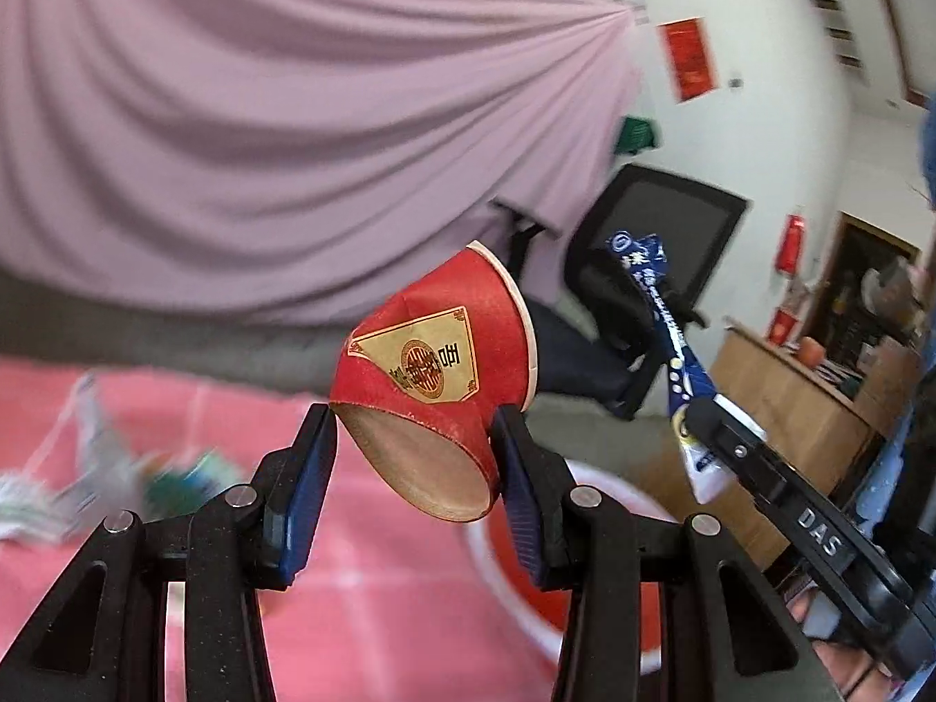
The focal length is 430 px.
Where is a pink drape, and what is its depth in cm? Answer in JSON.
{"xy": [201, 113], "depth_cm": 77.9}
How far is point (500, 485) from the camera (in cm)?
10.4
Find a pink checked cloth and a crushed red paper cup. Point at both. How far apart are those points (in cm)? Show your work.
Pink checked cloth: pixel (390, 638), depth ~ 18.7 cm
Crushed red paper cup: pixel (424, 373), depth ~ 11.7 cm
Gap in the image plane ~ 17.0 cm
Depth gap = 18.7 - 11.7 = 7.0 cm
Distance = sqrt(gap in the image plane**2 + depth gap**2) = sqrt(17.0**2 + 7.0**2) = 18.4 cm
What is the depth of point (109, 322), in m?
0.973
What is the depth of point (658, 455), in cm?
77.8
